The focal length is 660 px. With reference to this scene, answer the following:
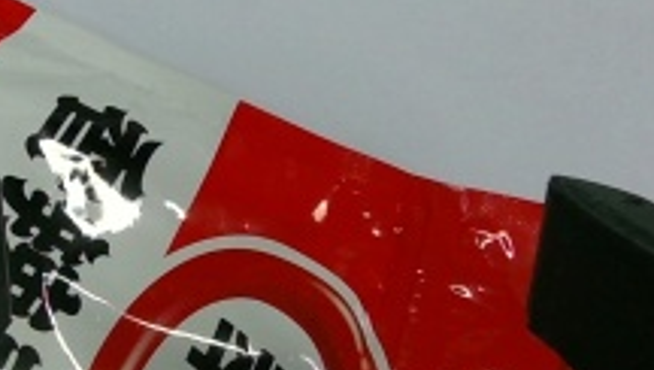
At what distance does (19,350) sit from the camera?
116mm

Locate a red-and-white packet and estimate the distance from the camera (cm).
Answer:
(210, 304), 13.6 cm

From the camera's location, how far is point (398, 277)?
0.157 meters

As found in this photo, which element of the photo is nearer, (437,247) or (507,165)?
(437,247)

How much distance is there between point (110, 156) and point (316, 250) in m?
0.051

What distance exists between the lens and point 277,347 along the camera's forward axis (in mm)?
138

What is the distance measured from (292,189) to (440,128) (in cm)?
5.5

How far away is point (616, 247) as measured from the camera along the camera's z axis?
0.087m

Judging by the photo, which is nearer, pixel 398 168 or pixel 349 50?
pixel 398 168

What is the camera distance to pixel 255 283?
14.3cm

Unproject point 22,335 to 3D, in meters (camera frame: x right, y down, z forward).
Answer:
(-0.057, 0.029, 0.117)

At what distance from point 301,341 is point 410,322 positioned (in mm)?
26

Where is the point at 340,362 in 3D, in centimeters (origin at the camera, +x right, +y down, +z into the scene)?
(0.2, 3.7, 14.2)

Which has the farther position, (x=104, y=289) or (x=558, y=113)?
(x=558, y=113)

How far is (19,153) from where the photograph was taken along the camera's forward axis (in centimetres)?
13.0

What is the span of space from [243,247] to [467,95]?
0.093 metres

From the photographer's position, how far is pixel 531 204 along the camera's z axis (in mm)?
173

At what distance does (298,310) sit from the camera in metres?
0.144
